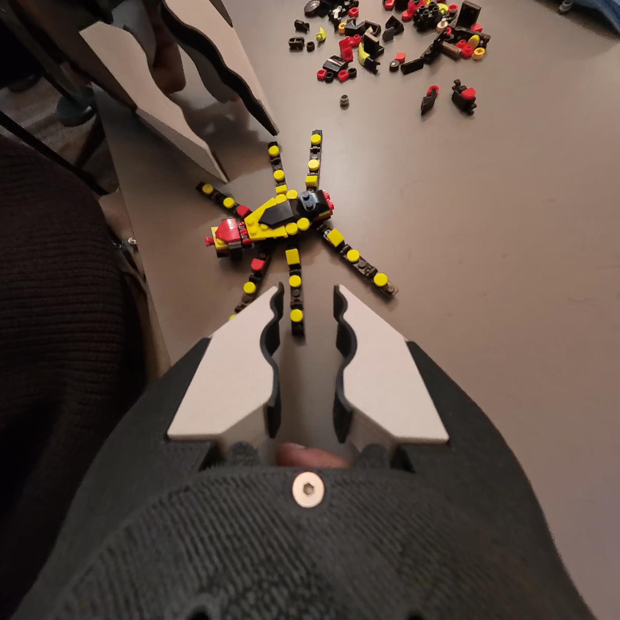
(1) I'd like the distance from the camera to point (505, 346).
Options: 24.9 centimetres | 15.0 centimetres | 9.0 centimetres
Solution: 15.0 centimetres
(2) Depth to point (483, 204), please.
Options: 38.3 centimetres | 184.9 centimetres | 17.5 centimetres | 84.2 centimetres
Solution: 17.5 centimetres
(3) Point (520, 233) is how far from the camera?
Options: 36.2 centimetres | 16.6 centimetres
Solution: 16.6 centimetres
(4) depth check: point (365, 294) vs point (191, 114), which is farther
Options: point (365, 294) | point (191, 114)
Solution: point (191, 114)
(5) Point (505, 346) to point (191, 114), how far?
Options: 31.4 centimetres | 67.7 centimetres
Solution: 31.4 centimetres
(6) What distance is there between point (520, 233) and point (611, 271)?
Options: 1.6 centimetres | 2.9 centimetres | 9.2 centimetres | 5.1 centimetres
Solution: 5.1 centimetres
